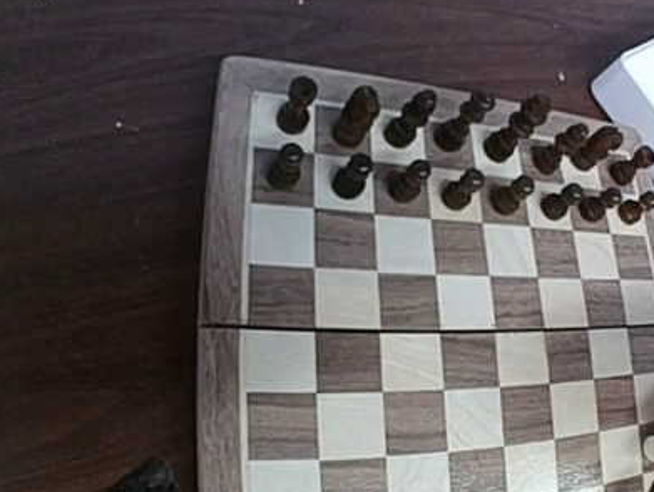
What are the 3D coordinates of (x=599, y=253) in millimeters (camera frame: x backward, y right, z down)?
(-306, 160, 6)

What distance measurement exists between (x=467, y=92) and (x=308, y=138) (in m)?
0.131

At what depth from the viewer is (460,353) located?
26.5 cm

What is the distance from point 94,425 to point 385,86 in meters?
0.233

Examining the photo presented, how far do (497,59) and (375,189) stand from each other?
0.541 ft

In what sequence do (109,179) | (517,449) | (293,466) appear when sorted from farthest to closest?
(109,179), (517,449), (293,466)

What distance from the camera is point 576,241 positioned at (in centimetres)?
30.4

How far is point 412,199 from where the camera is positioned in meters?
0.285

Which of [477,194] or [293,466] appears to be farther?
[477,194]

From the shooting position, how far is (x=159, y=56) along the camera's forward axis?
30.6 cm

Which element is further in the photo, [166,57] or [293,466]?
[166,57]

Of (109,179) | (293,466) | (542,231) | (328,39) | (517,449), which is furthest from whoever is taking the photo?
(328,39)

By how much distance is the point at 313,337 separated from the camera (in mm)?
251

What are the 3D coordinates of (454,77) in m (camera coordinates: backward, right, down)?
(-0.353, 0.083, -0.111)

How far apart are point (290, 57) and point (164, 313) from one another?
0.167 meters

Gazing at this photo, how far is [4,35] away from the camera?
28.5 centimetres

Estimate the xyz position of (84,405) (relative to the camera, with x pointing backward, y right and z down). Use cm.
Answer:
(-24.0, -11.4, 7.4)

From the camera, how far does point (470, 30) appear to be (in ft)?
1.221

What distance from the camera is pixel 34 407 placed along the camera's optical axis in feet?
0.767

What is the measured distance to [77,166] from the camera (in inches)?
10.81

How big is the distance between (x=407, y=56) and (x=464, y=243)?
14.0 centimetres

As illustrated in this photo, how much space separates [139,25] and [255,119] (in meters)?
0.106

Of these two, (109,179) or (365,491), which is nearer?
(365,491)
